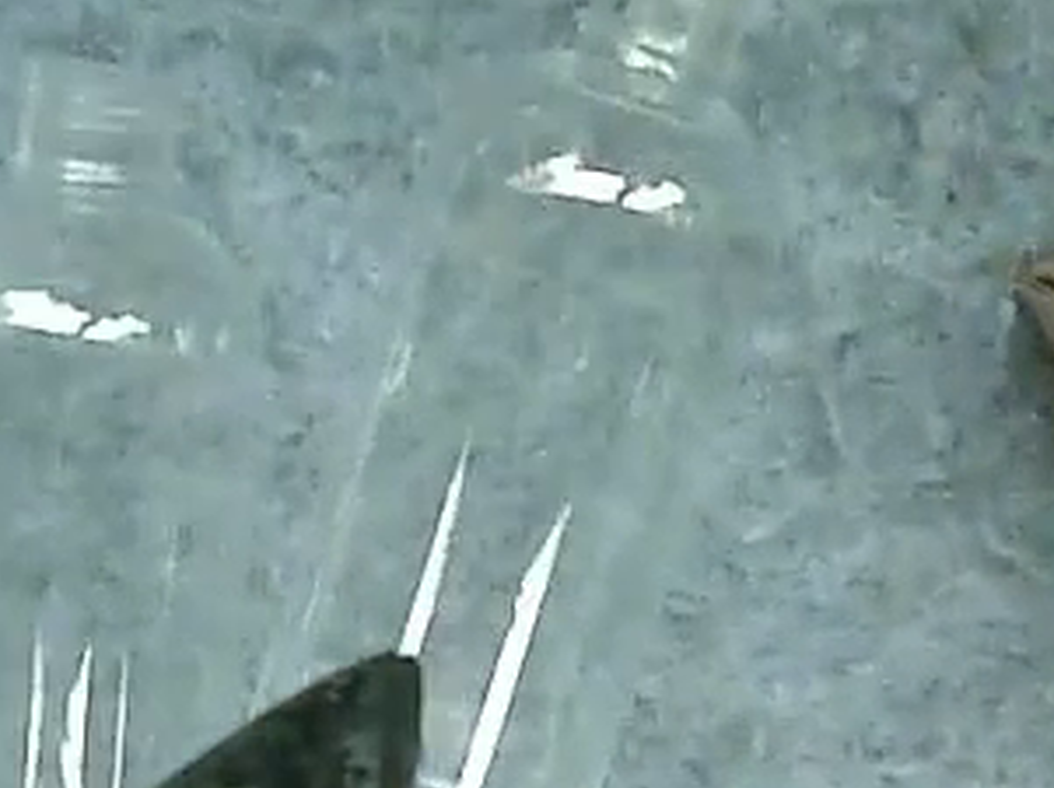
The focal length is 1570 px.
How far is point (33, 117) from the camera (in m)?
0.200
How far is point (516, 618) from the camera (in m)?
0.204
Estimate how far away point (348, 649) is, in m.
0.206
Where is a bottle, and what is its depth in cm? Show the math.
Pixel: (505, 520)
Edge pixels: (382, 373), (677, 463)
Size in the image = √((677 - 382)² + (463 - 373)²) = 308 px
Real size ≈ 3.9 cm
Distance from the camera = focal length · real size / size in the image = 1570 · 3.9 / 308 = 19.9 cm
